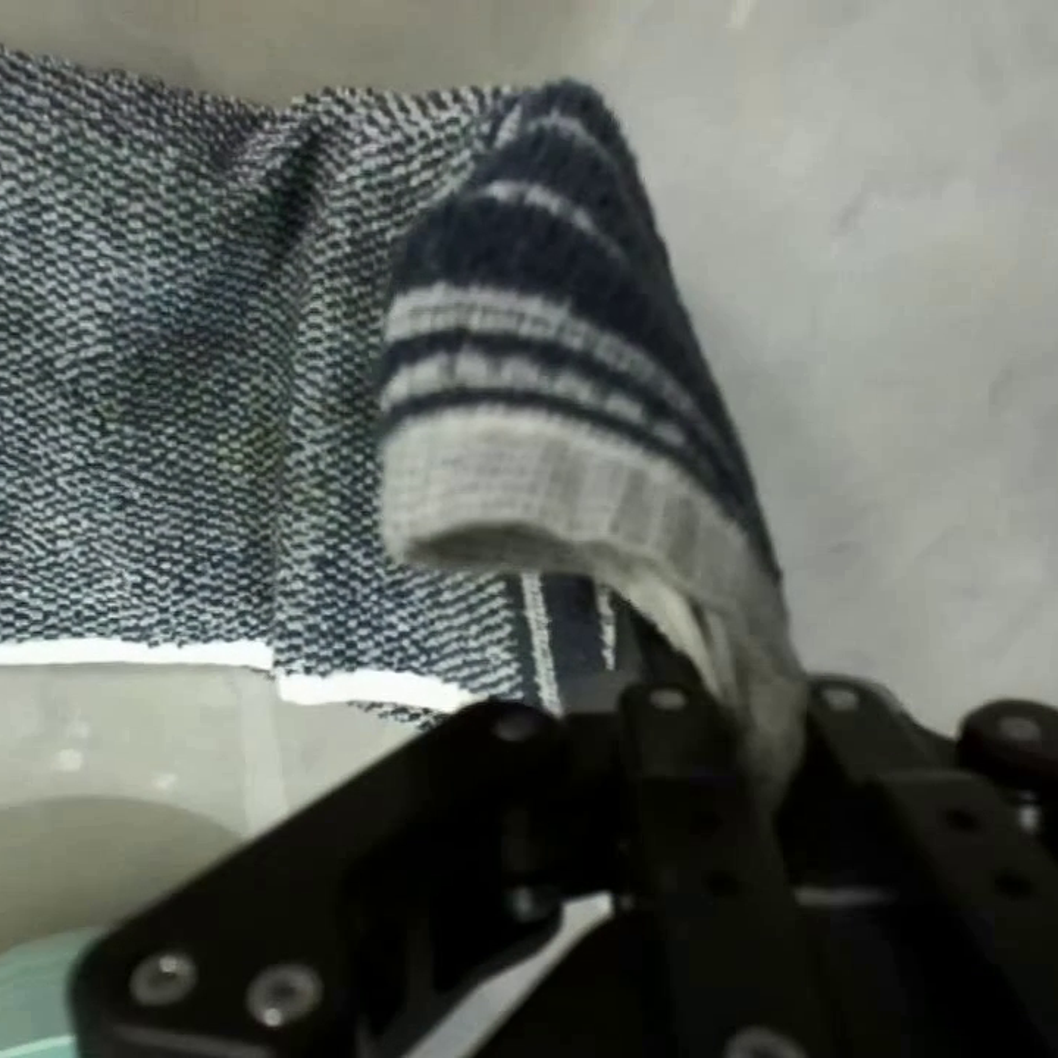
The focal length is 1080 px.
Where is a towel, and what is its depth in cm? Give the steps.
Position in the image: (85, 365)
Opposite edges: (150, 660), (195, 93)
Size in the image = √((195 - 150)² + (660 - 93)²) = 569 px
True size ≈ 14.1 cm
Distance from the camera = focal length · true size / size in the image = 1080 · 14.1 / 569 = 26.8 cm
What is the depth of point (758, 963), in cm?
7.7
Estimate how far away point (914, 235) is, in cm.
31.4
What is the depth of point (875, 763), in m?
0.112
